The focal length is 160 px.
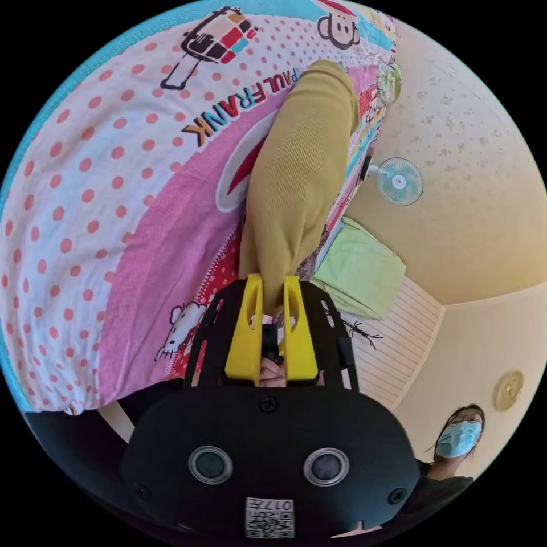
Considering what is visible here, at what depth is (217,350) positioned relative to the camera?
6.9cm

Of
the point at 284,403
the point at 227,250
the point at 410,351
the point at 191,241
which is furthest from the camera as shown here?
the point at 410,351

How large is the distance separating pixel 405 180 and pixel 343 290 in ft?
3.963

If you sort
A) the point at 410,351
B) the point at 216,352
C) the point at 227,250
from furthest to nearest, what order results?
the point at 410,351, the point at 227,250, the point at 216,352

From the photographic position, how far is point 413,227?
1.169 metres

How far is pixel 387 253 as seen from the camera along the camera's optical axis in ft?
5.312

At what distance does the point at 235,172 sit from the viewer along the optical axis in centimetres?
11.1

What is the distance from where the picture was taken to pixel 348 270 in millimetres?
1640

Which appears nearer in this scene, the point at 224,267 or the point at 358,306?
the point at 224,267

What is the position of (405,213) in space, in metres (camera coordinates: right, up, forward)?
(1.185, 0.600, 1.116)

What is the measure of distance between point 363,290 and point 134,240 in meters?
1.878

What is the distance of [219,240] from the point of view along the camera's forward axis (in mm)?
144

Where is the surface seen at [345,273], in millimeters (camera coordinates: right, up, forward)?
(749, 61, 1642)

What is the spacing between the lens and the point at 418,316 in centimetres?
165.6

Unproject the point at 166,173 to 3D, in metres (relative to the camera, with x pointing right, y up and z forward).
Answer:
(-0.063, 0.060, 0.067)

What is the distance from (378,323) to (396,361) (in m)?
0.630

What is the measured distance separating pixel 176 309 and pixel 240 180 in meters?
0.130

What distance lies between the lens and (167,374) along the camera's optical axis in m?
0.159

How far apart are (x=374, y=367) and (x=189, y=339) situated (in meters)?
2.231

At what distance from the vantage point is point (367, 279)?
162.2 centimetres

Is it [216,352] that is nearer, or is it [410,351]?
[216,352]

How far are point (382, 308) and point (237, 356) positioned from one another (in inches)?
77.60

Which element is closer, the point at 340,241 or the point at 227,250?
the point at 227,250
